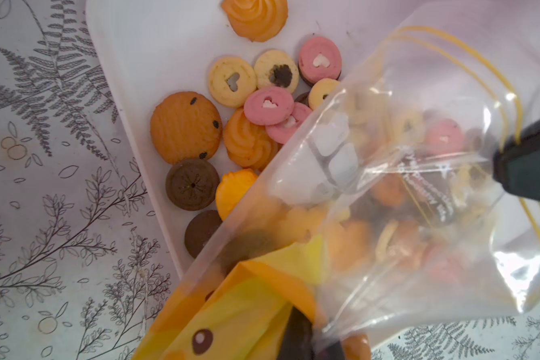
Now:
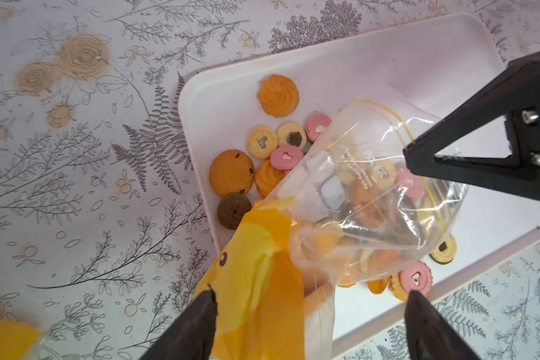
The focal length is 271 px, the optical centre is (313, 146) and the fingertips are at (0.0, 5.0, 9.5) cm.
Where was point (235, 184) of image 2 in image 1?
[192, 145]
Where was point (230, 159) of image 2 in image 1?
[182, 106]
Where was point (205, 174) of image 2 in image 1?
[142, 130]
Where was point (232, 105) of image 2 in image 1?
[180, 18]
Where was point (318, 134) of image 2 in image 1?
[317, 69]
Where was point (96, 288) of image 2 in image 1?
out of view
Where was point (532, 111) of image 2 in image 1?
out of view
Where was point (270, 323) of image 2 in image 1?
out of view
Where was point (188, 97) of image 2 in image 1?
[107, 4]
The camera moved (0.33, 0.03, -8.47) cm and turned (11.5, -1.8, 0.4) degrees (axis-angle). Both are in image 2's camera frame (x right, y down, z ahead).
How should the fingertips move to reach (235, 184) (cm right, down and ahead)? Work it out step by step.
Same point in image 1: (192, 145)
Lens distortion: small
With the camera's turn undone = (192, 145) rotated by (-11.5, 1.8, -0.4) degrees = (200, 201)
Shift in x = 200 - 235 = -35 px
Pixels from centre = 200 - 313 = -113 px
Depth = (focal length * move right - pixels from centre * move ahead) / shift = (271 * 0.33 - (-113) * (-8.47)) / (-35) = (89.43 - 957.11) / (-35) = -867.68 / (-35) = 24.8 cm
Right of the camera ~ -7.1 cm
Down from the camera ~ 3.2 cm
Offset = (right, down, depth) - fingertips = (-7.1, 3.2, 24.8) - (0.0, 5.0, 9.5) = (-7.1, -1.8, 15.3) cm
If I closed now, would that point be between the fingertips? no
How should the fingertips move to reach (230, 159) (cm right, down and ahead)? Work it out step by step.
Same point in image 1: (182, 106)
Lens distortion: small
With the camera's turn undone = (182, 106) rotated by (-11.5, 1.8, -0.4) degrees = (193, 162)
Shift in x = 193 - 230 = -37 px
Pixels from centre = 193 - 313 = -120 px
Depth = (focal length * move right - pixels from centre * move ahead) / shift = (271 * 0.33 - (-120) * (-8.47)) / (-37) = (89.43 - 1016.4) / (-37) = -926.97 / (-37) = 25.1 cm
Right of the camera = (x - centre x) * depth / focal length = (230 - 313) * 25.1 / 271 = -7.7 cm
Down from the camera = (y - centre y) * depth / focal length = (159 - 146) * 25.1 / 271 = 1.2 cm
Offset = (right, down, depth) - fingertips = (-7.7, 1.2, 25.1) - (0.0, 5.0, 9.5) = (-7.7, -3.8, 15.6) cm
If I closed now, would that point be between the fingertips? no
